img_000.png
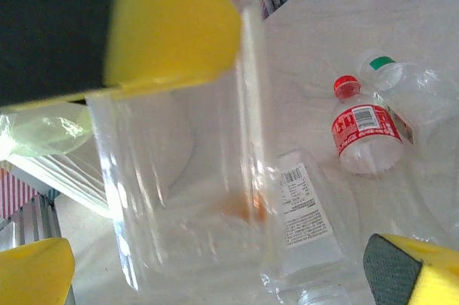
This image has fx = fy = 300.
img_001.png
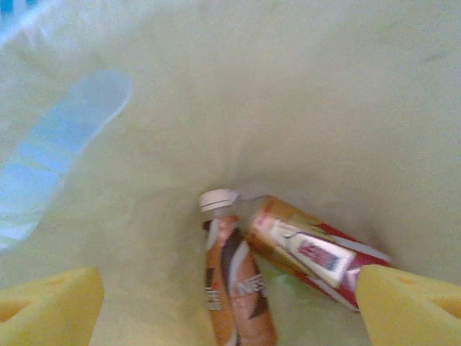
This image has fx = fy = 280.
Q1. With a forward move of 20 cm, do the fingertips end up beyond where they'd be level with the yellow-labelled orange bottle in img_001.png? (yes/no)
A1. Yes

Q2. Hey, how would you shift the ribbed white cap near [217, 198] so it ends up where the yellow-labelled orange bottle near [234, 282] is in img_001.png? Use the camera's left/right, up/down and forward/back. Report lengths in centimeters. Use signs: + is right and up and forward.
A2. +1.8, -7.8, -4.2

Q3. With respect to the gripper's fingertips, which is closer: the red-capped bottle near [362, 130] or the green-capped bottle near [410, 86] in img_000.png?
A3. red-capped bottle

